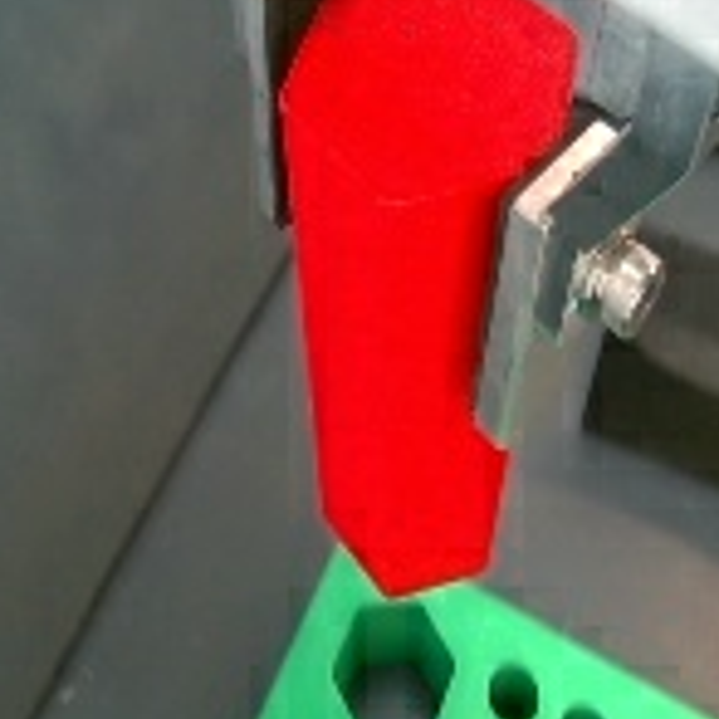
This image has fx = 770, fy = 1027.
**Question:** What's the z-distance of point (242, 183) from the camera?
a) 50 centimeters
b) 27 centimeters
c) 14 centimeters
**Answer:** a)

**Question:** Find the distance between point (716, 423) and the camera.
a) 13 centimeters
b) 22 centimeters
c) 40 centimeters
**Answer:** c)

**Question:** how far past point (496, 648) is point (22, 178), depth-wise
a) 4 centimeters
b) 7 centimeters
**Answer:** b)

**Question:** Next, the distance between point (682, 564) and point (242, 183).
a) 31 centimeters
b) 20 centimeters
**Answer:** a)

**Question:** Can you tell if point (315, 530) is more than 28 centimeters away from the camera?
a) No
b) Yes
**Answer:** b)

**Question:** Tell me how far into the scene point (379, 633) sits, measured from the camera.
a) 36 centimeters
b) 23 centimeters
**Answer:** a)

